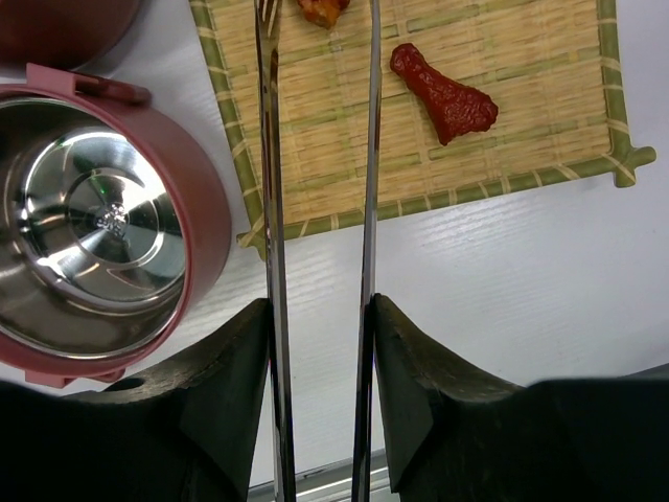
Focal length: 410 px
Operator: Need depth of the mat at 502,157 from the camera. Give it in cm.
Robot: Looks like 23.0 centimeters.
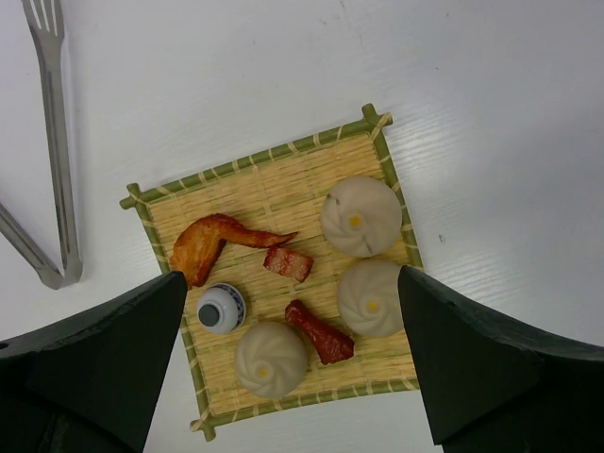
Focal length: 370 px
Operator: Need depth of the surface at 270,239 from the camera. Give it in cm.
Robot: Looks like 29.7 centimeters.
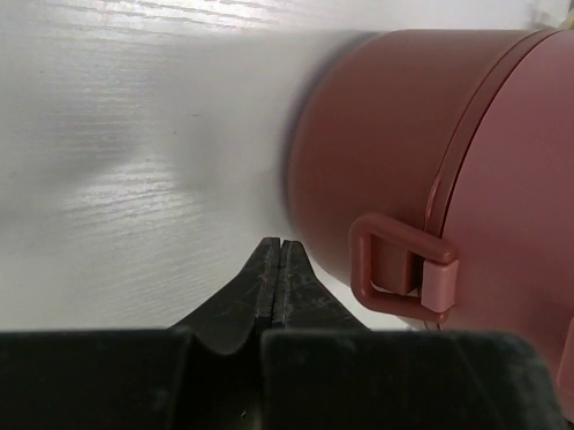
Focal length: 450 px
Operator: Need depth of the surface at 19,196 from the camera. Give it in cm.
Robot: Looks like 15.6 centimeters.
